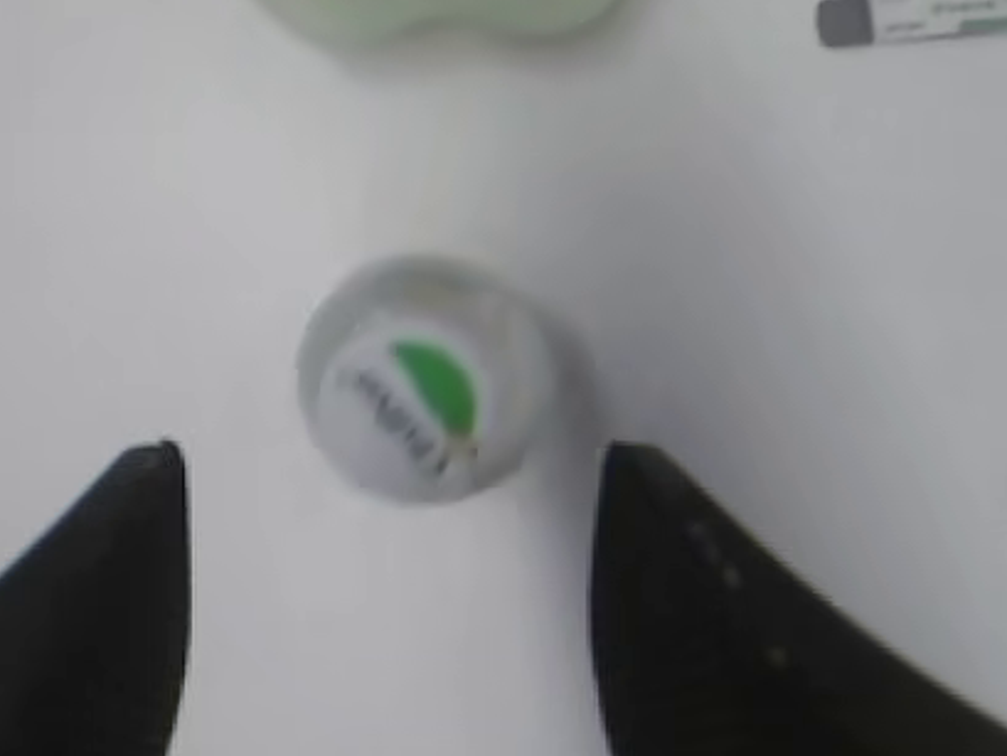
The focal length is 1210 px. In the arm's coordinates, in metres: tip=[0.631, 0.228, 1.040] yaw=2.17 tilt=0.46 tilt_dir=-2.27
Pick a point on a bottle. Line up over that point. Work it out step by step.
Bottle: pixel (427, 363)
Going straight down, the gripper lands at: (441, 452)
Gap right in the image ≈ -0.003 m
Gap up in the image ≈ 0.014 m
Image right, in the arm's axes = (cos(yaw), sin(yaw)) = (cos(2.17), sin(2.17)) = (-0.564, 0.826)
Image up, in the arm's axes = (-sin(yaw), cos(yaw)) = (-0.826, -0.564)
Move = gap right · image right + gap up · image up = -0.003 · (-0.564, 0.826) + 0.014 · (-0.826, -0.564) = (-0.010, -0.010) m
New position = tip + move = (0.631, 0.228) + (-0.010, -0.010) = (0.621, 0.218) m
Distance to move = √((-0.010)² + (-0.010)²) = 0.014 m
Lined up before moving (within 0.02 m)? 0.014 < 0.02, so yes
